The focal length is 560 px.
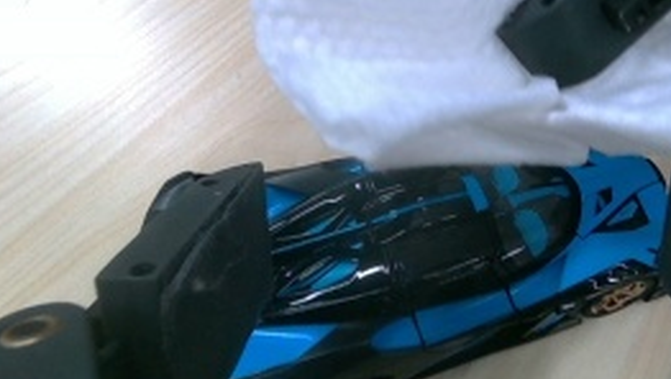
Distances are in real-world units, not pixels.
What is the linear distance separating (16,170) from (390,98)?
0.173 m

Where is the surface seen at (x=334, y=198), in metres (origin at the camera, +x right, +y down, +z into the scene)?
(0.000, 0.002, 0.156)

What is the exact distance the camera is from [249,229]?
92 millimetres

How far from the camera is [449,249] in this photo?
0.144 m

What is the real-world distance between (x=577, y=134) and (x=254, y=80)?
0.150m

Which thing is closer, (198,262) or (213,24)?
(198,262)

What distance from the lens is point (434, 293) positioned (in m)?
0.140

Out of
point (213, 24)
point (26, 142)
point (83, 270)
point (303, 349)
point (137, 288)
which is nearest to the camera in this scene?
point (137, 288)

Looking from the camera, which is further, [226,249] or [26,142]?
[26,142]

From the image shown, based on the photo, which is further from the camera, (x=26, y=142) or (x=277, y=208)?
(x=26, y=142)

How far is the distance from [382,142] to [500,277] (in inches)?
2.44

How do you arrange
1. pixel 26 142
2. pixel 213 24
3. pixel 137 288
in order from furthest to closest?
pixel 213 24
pixel 26 142
pixel 137 288

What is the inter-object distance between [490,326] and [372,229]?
0.129ft

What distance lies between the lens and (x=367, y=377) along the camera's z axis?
13.9cm

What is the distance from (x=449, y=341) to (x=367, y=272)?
2.7cm

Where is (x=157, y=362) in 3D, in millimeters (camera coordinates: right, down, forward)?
(-20, 20, 68)

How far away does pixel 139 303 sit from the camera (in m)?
0.068

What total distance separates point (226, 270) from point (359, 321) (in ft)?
0.206

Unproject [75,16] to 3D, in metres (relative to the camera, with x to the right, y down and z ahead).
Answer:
(-0.117, -0.080, 0.268)

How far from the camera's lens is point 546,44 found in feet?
0.324

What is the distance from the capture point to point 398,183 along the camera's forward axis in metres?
0.155

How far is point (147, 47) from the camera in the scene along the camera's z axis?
0.816ft

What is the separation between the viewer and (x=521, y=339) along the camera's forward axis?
0.148 metres
